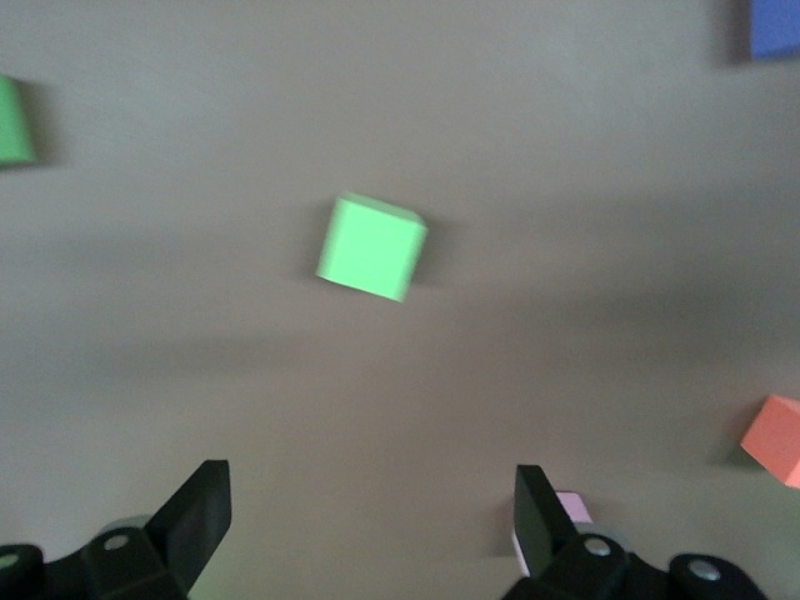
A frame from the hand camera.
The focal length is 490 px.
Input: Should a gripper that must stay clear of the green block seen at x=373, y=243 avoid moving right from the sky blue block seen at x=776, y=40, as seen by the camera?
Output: No
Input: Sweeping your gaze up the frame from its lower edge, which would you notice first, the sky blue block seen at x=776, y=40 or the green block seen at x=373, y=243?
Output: The green block
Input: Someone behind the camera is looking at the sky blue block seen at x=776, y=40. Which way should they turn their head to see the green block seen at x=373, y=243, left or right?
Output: Left
